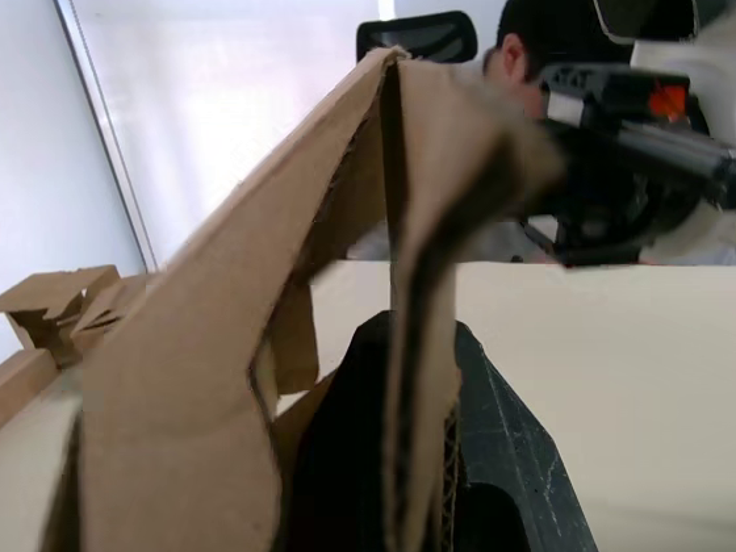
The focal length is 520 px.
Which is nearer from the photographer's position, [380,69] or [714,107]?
[380,69]

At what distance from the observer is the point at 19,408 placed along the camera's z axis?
569 mm

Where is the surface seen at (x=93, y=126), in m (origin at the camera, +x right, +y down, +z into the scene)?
(-0.539, -0.293, 1.007)

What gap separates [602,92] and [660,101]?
1.8 centimetres

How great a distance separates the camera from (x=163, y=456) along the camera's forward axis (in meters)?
0.058

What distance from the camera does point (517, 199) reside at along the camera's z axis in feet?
0.218

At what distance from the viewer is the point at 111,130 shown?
40.85 inches

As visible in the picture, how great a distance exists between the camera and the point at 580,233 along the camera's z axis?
0.585ft

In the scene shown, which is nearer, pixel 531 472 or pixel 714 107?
pixel 531 472

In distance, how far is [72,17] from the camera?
96.3cm

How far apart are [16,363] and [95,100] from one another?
62.1cm

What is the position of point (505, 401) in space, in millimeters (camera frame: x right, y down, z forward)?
(18, 17, 69)

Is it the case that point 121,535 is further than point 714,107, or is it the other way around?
point 714,107

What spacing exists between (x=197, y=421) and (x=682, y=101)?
0.535 ft

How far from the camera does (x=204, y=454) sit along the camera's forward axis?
0.058m

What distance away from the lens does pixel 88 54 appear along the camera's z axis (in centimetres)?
99.4

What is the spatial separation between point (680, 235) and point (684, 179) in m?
0.049

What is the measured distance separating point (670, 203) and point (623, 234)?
1.7 cm

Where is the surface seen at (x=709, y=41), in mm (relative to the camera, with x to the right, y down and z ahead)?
(97, -67, 149)

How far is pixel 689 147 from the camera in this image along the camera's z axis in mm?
133
